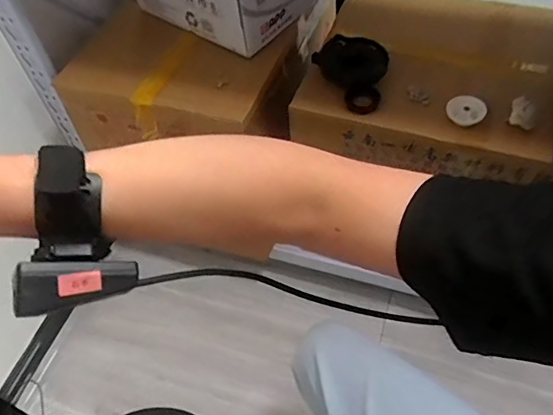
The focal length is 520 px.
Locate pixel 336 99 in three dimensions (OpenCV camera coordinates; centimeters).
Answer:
(10.3, -18.5, 89.0)

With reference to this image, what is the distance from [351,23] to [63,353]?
102.1 centimetres

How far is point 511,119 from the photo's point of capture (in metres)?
0.80

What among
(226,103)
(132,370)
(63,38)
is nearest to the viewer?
(226,103)

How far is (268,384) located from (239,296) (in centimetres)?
23.5

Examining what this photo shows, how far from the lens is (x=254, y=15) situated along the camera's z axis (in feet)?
3.17

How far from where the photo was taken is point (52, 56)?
3.662 ft

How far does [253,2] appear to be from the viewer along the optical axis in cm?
97.5

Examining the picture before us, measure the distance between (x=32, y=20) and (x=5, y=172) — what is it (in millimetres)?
899

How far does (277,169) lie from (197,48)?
2.582 feet

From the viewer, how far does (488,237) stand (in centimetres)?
27.5

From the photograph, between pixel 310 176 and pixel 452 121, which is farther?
pixel 452 121

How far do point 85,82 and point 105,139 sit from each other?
126 mm

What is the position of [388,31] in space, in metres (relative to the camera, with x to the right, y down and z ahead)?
(0.234, -0.367, 1.095)

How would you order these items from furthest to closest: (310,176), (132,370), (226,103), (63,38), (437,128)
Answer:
(132,370), (63,38), (226,103), (437,128), (310,176)

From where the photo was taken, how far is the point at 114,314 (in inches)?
50.10

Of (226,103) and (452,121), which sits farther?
(226,103)

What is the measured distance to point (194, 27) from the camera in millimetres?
1092

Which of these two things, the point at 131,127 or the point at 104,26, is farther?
the point at 104,26

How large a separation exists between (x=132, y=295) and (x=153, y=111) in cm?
50.5

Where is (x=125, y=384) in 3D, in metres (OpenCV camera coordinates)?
(-0.371, 0.434, 1.258)

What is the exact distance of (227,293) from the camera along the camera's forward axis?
52.82 inches

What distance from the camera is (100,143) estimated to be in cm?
110.8
